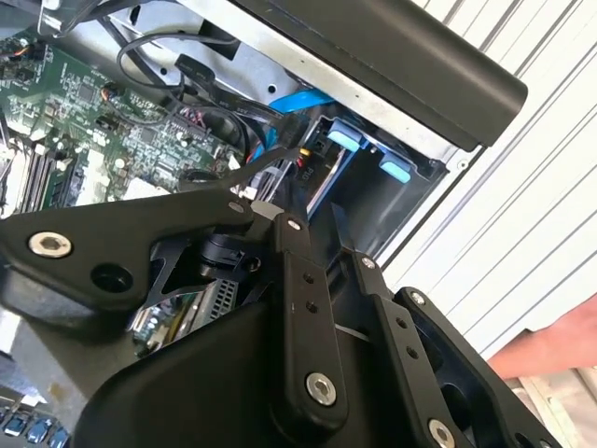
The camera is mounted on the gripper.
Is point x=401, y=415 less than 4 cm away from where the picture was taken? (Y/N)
N
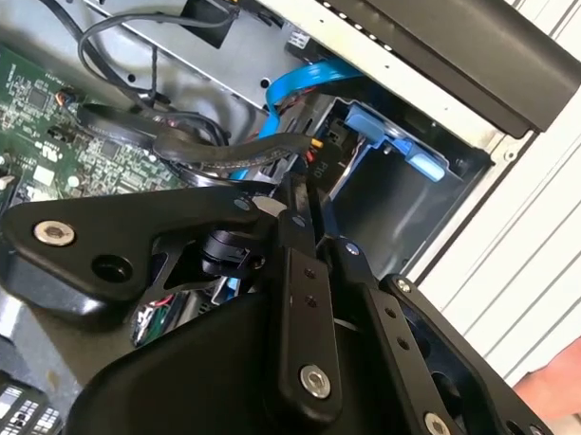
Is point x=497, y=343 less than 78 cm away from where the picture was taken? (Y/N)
Y
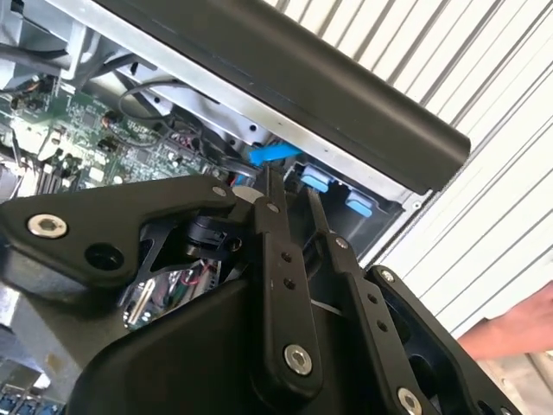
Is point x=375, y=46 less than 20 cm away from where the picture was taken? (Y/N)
N
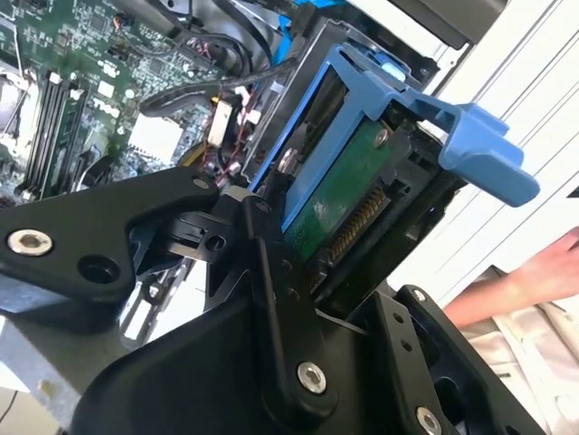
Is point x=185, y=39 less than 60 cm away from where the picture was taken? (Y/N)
Y
